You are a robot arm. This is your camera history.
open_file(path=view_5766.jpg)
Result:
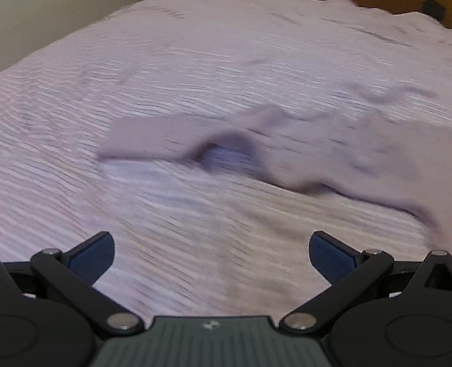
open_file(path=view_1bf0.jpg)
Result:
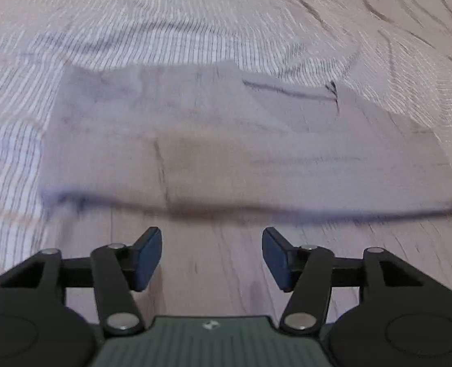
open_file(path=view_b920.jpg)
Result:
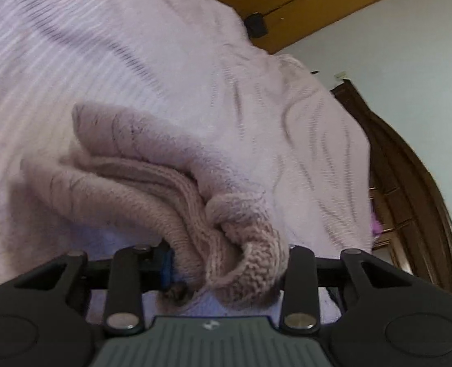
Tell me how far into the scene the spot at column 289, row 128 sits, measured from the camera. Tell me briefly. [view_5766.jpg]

Roughly 34.5 cm.

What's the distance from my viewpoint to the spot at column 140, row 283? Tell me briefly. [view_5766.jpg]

The spot at column 140, row 283 sits about 20.3 cm away.

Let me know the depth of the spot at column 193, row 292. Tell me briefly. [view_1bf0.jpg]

I'd say 19.5 cm.

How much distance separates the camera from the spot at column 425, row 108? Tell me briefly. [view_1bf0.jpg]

It's 53.1 cm away.

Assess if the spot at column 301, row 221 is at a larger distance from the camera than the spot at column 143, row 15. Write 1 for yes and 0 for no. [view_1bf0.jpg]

0

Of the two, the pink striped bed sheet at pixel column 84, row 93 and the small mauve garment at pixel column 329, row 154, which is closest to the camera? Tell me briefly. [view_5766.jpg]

Going with the small mauve garment.

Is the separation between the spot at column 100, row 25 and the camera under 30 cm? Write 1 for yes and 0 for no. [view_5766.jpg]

0

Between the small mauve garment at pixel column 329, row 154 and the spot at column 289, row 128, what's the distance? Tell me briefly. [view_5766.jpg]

Roughly 5.6 cm.

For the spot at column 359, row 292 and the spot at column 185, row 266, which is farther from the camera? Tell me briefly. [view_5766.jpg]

My answer is the spot at column 185, row 266.

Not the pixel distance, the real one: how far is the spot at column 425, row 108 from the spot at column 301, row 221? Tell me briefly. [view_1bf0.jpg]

Close to 47.7 cm.

